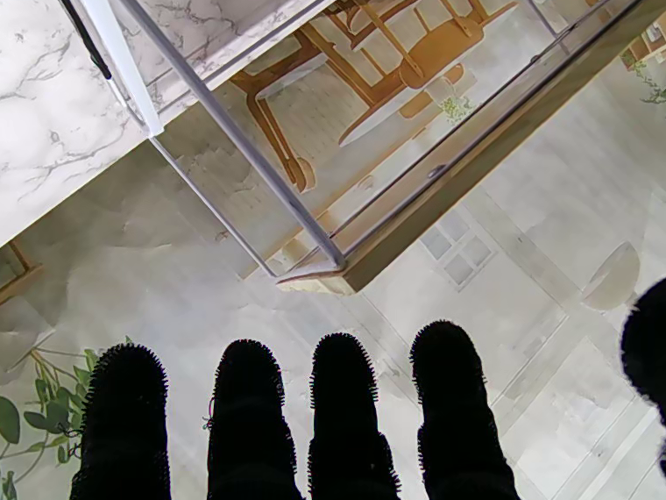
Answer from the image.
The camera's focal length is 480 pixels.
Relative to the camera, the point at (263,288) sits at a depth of 63.9 cm.
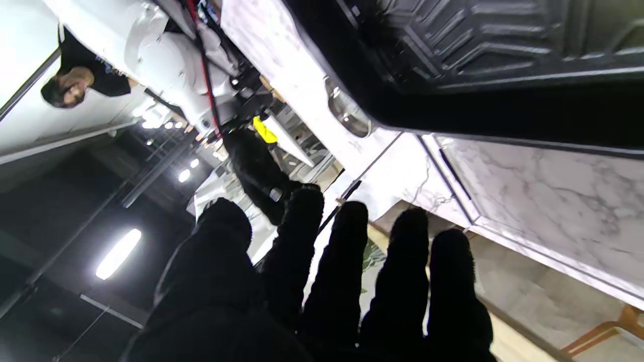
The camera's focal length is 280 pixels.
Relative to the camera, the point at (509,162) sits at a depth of 34.5 cm.
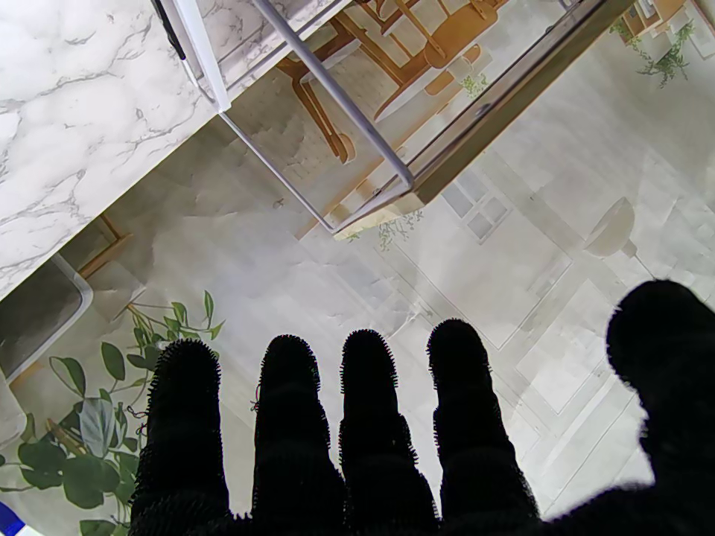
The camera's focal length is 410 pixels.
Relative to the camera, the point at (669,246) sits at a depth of 74.9 cm.
